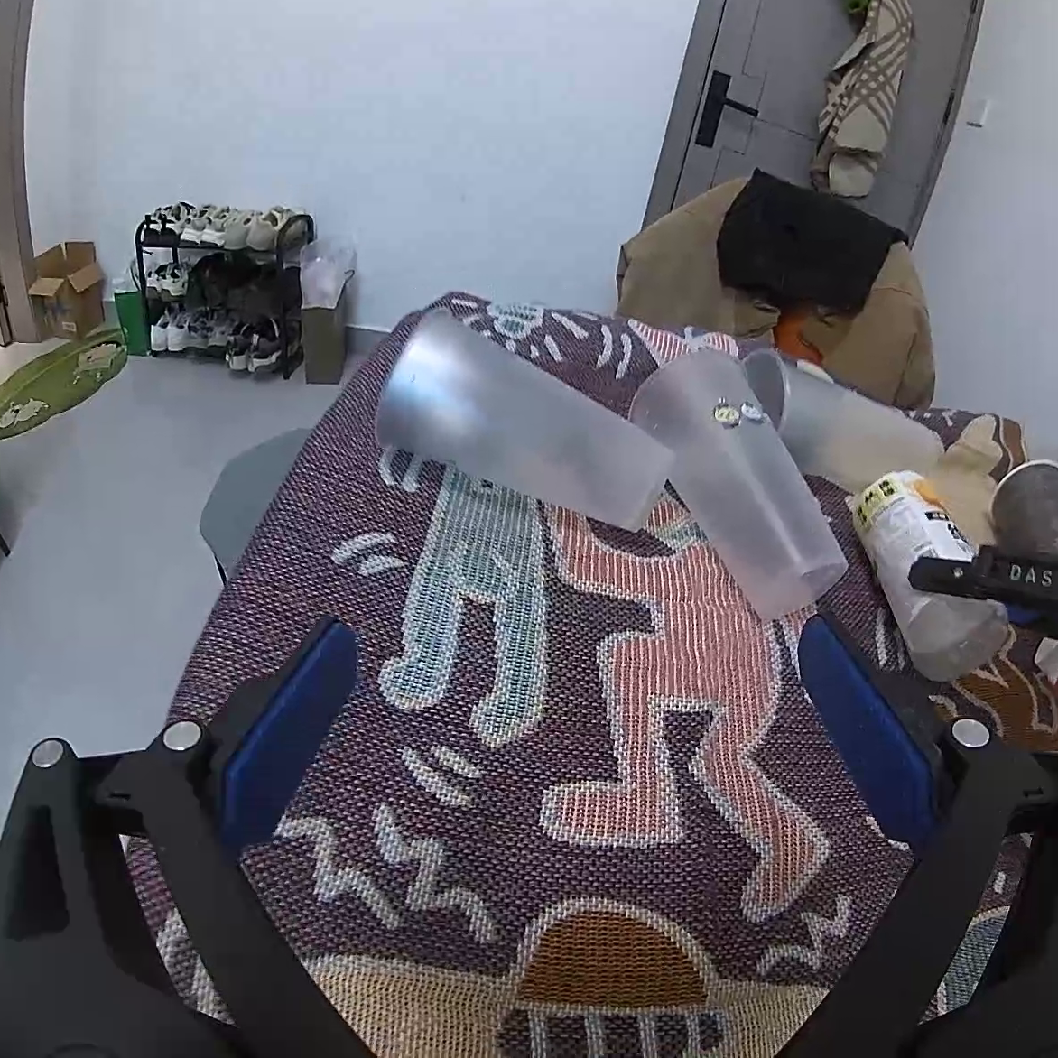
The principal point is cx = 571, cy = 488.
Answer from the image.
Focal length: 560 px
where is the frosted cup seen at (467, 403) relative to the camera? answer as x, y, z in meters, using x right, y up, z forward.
-0.055, 0.030, 0.279
